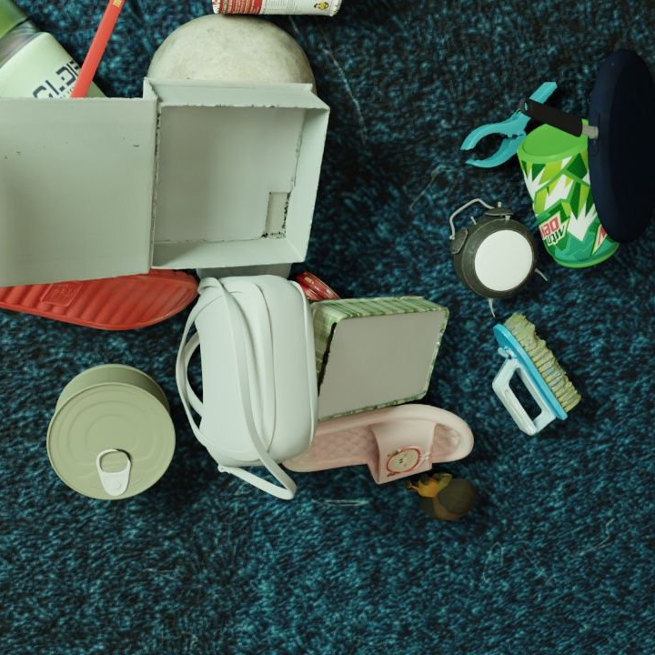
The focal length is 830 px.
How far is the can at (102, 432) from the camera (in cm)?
88.1
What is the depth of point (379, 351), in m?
0.845
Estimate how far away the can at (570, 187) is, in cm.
89.3
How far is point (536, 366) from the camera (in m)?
0.940
